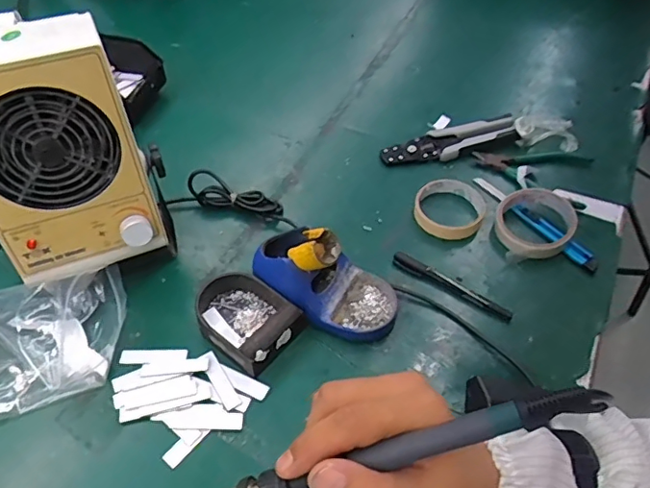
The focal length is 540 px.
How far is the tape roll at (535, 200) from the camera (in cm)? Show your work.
Edges: (494, 223), (578, 223)
Actual size parallel to the image plane ≈ 9.8 cm
Size in the image = 578 − 494 = 84 px
Depth = focal length × actual size / size in the image = 540 × 9.8 / 84 = 63.0 cm
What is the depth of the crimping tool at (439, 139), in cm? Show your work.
Edges: (380, 158), (516, 129)
Actual size parallel to the image plane ≈ 18.9 cm
Size in the image = √((516 − 380)² + (158 − 129)²) = 139 px
Depth = focal length × actual size / size in the image = 540 × 18.9 / 139 = 73.4 cm
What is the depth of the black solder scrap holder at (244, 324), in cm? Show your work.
Edges: (203, 288), (281, 351)
Actual size parallel to the image plane ≈ 10.2 cm
Size in the image = √((281 − 203)² + (351 − 288)²) = 100 px
Depth = focal length × actual size / size in the image = 540 × 10.2 / 100 = 55.1 cm
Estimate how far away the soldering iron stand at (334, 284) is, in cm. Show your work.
Edges: (272, 237), (388, 334)
Actual size parallel to the image plane ≈ 15.3 cm
Size in the image = √((388 − 272)² + (334 − 237)²) = 151 px
Depth = focal length × actual size / size in the image = 540 × 15.3 / 151 = 54.7 cm
